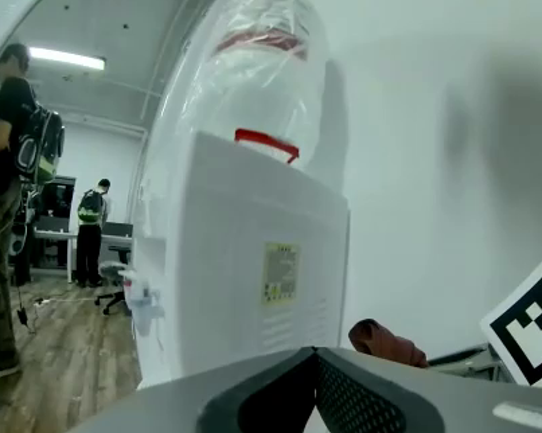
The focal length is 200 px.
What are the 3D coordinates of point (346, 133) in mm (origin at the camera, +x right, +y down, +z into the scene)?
(147, -175, 392)

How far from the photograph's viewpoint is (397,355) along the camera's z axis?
0.472 ft

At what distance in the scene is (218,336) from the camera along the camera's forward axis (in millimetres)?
172

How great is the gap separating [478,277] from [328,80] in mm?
529

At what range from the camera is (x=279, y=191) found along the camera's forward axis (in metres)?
0.237

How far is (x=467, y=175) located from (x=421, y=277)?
0.549 feet

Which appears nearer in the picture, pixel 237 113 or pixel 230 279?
pixel 230 279

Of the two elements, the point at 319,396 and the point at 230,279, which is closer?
the point at 319,396

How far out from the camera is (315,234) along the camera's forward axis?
27.8 centimetres

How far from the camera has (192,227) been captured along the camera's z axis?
171 millimetres

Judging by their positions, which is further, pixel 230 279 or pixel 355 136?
pixel 355 136

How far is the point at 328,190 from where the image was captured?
30.9 centimetres

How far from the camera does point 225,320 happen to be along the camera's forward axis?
0.180 m

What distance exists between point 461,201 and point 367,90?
0.971ft

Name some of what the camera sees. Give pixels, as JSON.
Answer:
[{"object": "bottle", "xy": [265, 58]}]

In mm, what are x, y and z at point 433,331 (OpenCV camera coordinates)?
(233, 164, 204)

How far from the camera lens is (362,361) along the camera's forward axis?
74 mm

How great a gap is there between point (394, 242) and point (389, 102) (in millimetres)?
267
